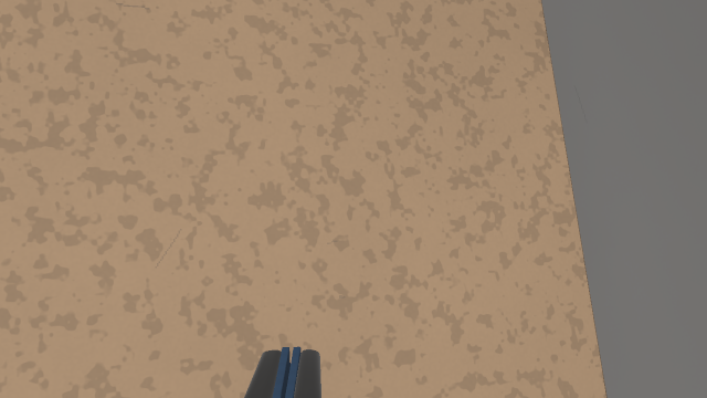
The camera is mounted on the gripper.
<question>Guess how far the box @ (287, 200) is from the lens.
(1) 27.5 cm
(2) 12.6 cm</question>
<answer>(2)</answer>
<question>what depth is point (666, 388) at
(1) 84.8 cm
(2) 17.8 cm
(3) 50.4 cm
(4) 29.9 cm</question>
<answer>(2)</answer>
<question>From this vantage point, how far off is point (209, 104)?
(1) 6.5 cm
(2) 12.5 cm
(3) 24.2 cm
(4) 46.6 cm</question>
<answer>(2)</answer>
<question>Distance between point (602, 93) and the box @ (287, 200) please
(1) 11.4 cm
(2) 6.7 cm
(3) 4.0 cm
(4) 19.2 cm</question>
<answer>(1)</answer>
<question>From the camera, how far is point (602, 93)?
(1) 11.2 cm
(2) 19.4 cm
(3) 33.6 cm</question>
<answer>(2)</answer>
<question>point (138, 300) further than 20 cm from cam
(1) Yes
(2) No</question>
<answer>(2)</answer>
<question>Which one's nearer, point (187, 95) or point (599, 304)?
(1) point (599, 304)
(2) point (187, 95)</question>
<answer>(2)</answer>
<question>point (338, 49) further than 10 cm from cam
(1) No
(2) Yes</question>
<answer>(2)</answer>
